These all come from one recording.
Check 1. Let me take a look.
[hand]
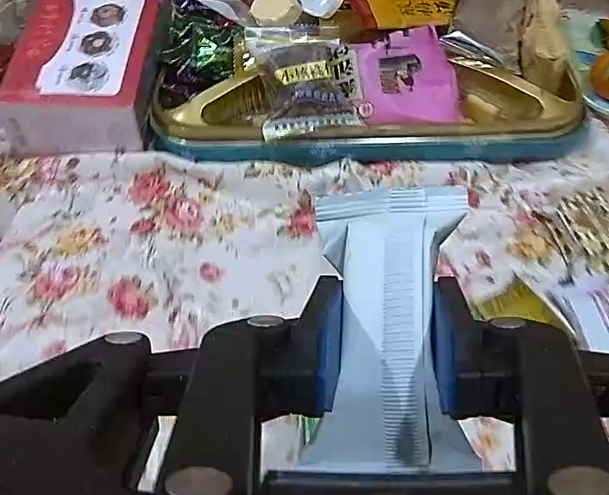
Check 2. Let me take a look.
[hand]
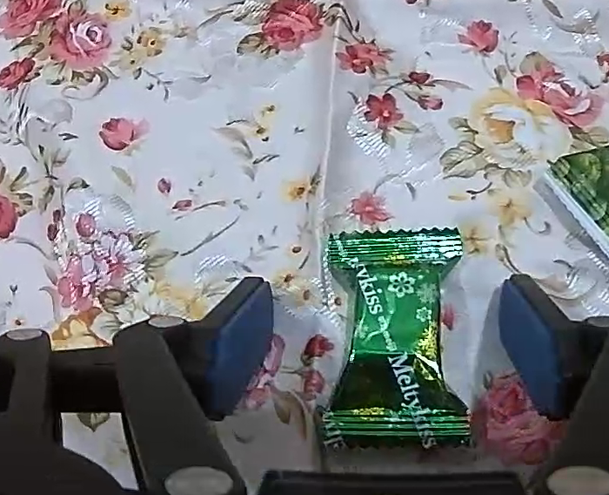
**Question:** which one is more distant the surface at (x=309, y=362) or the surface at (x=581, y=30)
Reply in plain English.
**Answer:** The surface at (x=581, y=30) lies farther out.

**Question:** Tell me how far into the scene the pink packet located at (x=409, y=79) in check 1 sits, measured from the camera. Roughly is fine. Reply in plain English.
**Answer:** I'd estimate 42 cm.

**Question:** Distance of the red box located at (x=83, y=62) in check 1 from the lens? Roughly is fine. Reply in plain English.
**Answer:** Somewhere near 40 cm.

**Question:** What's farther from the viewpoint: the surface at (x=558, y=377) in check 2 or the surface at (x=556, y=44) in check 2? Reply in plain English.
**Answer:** The surface at (x=556, y=44) in check 2 is more distant.

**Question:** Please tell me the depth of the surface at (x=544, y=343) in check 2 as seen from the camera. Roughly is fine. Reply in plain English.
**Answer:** Roughly 11 cm.

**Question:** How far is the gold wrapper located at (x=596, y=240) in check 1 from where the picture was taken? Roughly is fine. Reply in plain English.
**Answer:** I'd say 36 cm.

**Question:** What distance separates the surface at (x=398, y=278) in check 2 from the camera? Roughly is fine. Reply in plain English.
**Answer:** The surface at (x=398, y=278) in check 2 sits about 16 cm away.

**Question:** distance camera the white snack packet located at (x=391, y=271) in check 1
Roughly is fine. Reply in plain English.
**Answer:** It's roughly 15 cm from the lens.

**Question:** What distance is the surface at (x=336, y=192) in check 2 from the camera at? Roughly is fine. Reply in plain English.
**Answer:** Around 18 cm.

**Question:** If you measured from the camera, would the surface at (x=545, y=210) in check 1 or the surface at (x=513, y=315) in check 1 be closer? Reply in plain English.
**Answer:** It's the surface at (x=513, y=315) in check 1.

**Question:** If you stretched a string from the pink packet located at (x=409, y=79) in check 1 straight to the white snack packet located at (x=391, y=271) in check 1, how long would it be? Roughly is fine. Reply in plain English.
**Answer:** approx 30 cm

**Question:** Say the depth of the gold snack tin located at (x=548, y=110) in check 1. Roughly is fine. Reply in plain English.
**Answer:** Its depth is about 41 cm.

